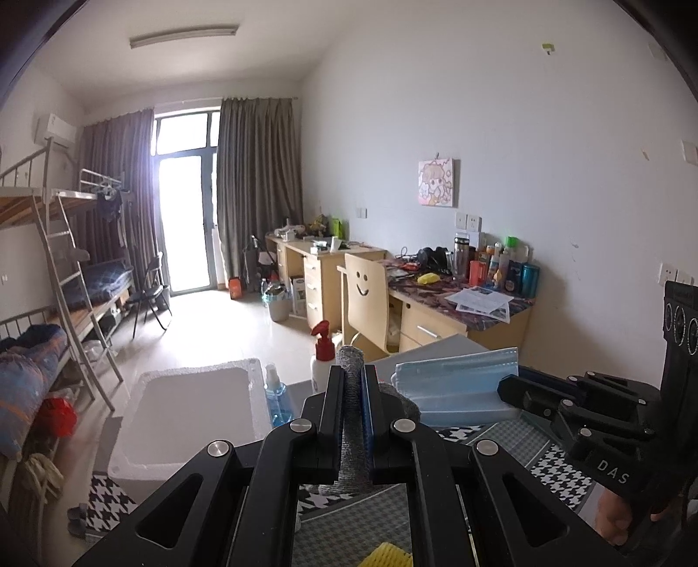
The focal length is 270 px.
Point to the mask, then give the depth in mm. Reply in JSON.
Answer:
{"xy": [458, 384], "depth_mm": 157}

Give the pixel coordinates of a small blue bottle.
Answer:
(275,401)

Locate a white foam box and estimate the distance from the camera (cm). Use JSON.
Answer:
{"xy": [192, 406], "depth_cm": 29.2}

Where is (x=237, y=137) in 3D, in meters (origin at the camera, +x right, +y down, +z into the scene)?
(-1.536, -2.257, 2.905)

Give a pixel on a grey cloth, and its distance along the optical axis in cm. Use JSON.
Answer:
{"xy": [351, 436], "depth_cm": 10.1}

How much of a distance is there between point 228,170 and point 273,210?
0.877 meters

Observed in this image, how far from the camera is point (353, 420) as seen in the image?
106mm

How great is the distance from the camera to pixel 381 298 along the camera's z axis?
119.0 centimetres

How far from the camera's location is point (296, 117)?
3181 millimetres

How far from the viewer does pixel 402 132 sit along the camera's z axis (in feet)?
5.350

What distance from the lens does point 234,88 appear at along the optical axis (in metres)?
2.588

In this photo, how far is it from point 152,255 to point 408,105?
3.384 meters

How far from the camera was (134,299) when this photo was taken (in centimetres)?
219.9

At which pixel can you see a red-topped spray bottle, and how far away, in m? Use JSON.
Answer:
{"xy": [322, 353], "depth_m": 0.360}

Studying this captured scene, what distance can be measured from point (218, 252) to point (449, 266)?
3.211 metres

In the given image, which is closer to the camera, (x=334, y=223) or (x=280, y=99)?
(x=334, y=223)

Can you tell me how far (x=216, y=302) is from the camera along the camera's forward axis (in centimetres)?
307.4

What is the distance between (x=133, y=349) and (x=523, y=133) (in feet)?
10.925

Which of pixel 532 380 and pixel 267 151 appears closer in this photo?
pixel 532 380

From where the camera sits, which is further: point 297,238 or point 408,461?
point 297,238

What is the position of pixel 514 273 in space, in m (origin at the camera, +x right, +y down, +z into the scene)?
(0.774, -0.143, 1.102)

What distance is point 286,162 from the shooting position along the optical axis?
3.346 metres
